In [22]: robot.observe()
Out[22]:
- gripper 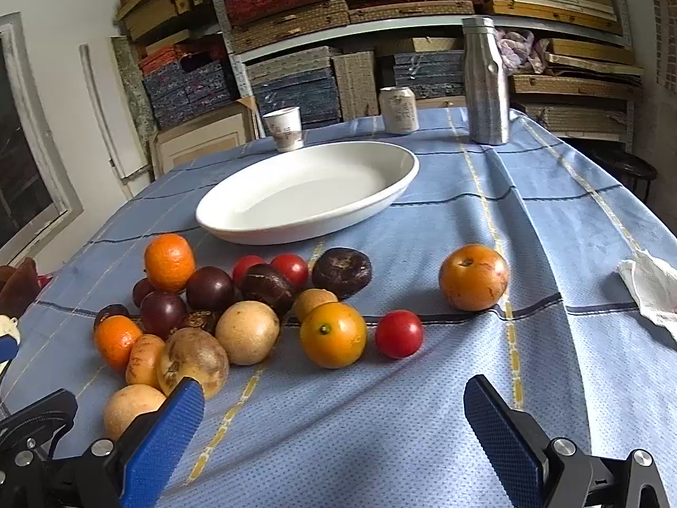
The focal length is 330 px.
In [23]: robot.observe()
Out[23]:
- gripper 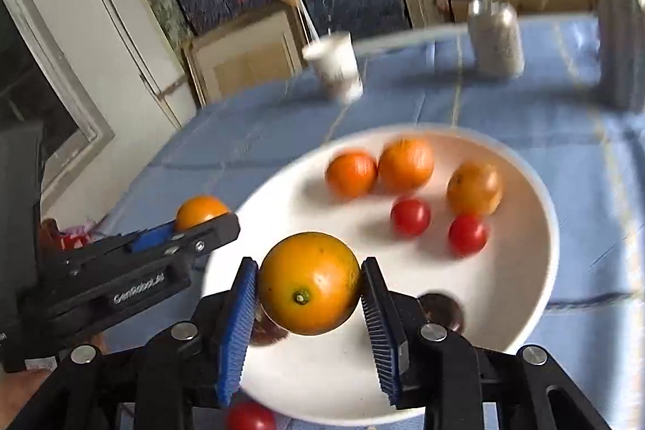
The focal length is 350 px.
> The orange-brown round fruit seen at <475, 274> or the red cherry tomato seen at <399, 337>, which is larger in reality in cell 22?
The orange-brown round fruit
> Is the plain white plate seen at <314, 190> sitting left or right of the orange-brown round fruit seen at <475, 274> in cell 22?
Left
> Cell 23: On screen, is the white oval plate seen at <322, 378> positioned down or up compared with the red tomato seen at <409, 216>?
Down
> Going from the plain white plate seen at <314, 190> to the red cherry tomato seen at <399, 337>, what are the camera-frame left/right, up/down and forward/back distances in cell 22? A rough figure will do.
Right 60 mm, down 144 mm and back 213 mm
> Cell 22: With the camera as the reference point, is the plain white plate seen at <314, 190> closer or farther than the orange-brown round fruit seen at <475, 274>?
Farther
